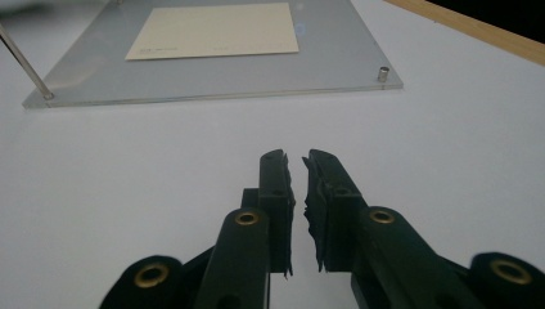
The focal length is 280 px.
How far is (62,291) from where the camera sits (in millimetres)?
143

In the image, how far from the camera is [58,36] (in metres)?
0.322

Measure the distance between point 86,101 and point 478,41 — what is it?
1.340 ft

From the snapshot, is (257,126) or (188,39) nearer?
(257,126)

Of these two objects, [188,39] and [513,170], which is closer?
[513,170]

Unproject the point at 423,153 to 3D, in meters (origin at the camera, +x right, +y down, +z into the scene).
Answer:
(0.111, 0.000, 0.205)

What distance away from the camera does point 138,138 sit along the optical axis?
21.4cm

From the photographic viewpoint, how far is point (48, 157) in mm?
202

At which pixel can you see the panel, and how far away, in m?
(333, 58), 0.288 m

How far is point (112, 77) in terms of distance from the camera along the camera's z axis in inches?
10.49

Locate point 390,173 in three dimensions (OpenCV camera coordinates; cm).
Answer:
(8.2, 1.3, 19.3)

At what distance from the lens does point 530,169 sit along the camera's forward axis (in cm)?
19.5

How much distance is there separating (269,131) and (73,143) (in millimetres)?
149

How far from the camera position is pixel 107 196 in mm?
180

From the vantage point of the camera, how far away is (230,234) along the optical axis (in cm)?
6.4

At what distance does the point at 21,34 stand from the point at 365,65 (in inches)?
15.53

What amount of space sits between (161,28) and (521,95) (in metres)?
0.378

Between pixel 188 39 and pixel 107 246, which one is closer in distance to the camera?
pixel 107 246
